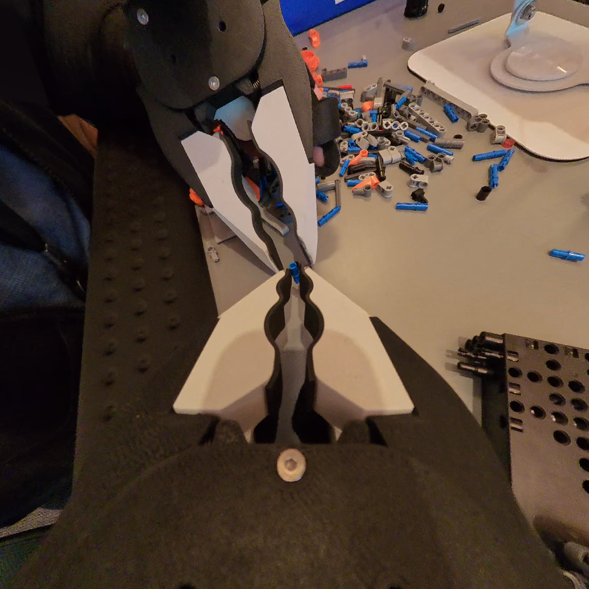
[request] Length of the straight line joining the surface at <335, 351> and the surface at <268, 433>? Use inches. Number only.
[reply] 4.0
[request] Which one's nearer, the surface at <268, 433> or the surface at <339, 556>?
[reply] surface at <339, 556>
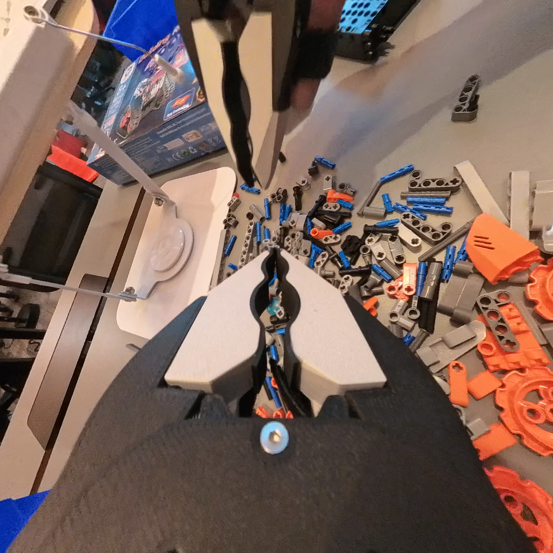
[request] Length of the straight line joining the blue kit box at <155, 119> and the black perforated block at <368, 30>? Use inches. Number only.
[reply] 10.2
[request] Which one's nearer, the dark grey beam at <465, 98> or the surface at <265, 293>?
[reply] surface at <265, 293>
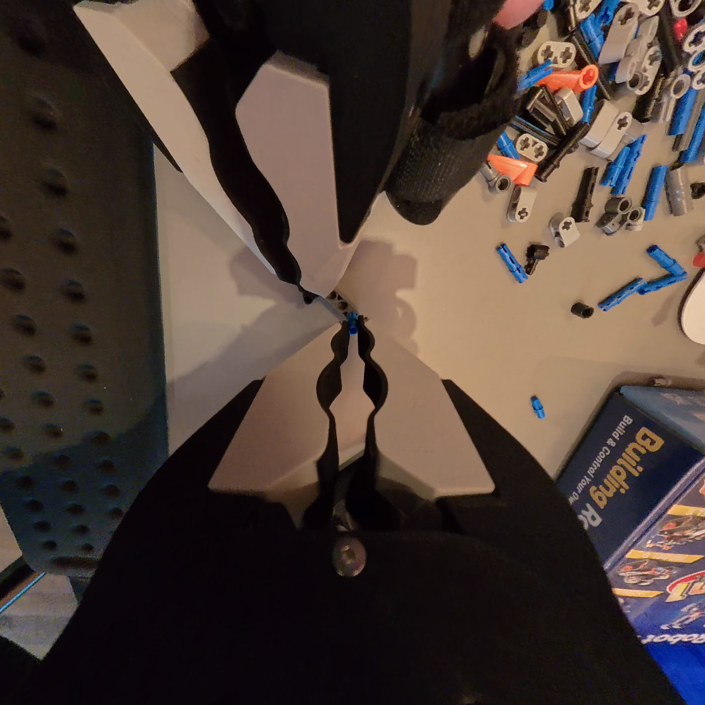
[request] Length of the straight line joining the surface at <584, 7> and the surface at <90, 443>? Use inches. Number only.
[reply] 12.2
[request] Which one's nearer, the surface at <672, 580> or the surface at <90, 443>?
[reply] surface at <90, 443>
